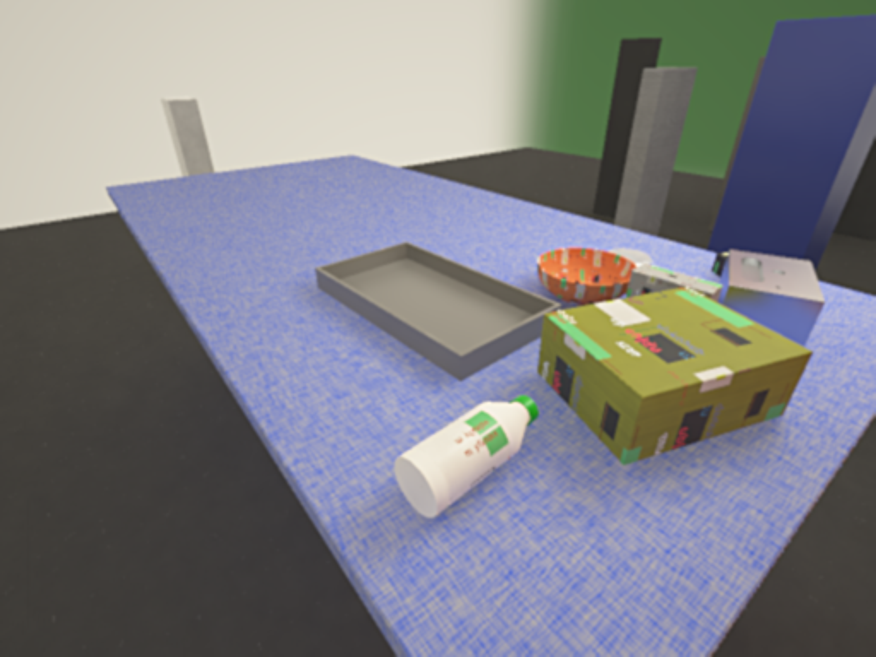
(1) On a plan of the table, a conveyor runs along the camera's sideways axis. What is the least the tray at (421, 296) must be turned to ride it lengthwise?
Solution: Approximately 49°.
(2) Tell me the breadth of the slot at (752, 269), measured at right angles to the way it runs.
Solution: Approximately 0.027 metres.
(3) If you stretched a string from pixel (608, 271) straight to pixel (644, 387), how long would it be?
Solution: Approximately 0.434 metres.
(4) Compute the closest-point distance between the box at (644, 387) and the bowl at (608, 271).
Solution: Approximately 0.093 metres.
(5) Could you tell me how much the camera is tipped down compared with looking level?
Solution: Approximately 30°.
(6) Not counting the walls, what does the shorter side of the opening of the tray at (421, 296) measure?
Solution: Approximately 0.191 metres.
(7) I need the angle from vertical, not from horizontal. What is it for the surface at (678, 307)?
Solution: Approximately 90°.
